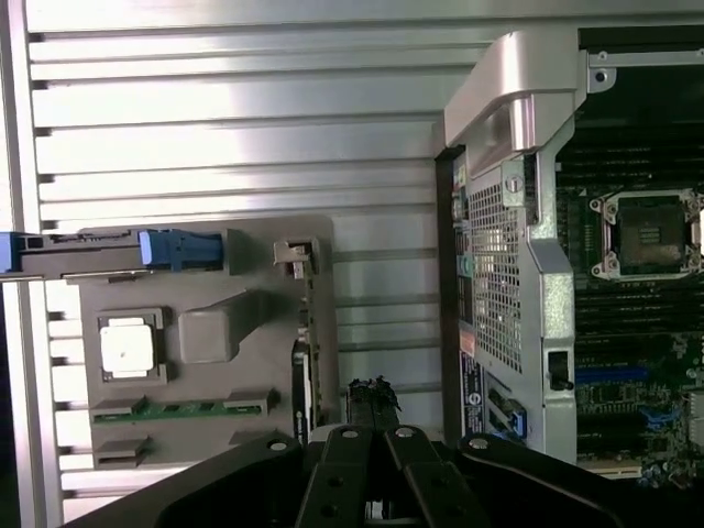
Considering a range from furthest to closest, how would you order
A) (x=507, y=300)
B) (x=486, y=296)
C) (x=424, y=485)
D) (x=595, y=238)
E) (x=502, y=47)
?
1. (x=595, y=238)
2. (x=486, y=296)
3. (x=507, y=300)
4. (x=502, y=47)
5. (x=424, y=485)

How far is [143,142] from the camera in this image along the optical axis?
0.372 m

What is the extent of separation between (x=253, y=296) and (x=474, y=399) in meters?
0.204

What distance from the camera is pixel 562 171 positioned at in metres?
0.354

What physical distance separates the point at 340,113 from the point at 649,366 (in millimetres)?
341

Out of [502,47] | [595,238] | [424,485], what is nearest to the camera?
[424,485]

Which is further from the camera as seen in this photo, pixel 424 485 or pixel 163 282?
pixel 163 282

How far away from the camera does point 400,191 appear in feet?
1.233

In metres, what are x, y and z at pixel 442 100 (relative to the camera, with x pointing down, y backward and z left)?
(-0.145, -0.372, -0.079)

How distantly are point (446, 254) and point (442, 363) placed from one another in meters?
0.092

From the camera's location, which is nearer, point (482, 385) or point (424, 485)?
point (424, 485)

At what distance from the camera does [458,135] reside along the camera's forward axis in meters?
0.294

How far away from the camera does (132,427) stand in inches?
14.50

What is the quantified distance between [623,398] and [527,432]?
190mm

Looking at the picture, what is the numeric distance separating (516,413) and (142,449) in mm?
302

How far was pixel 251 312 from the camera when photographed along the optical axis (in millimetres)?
315

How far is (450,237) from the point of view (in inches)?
14.19

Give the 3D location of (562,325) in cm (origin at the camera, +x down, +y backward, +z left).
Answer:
(2.8, -21.2, -10.4)

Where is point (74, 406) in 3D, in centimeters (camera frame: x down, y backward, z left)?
(12.2, -37.9, 24.5)

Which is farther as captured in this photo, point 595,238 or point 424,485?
point 595,238

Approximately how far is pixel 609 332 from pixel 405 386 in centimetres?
17.8

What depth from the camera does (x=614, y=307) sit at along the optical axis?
0.361 metres

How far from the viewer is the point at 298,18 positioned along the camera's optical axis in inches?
14.51
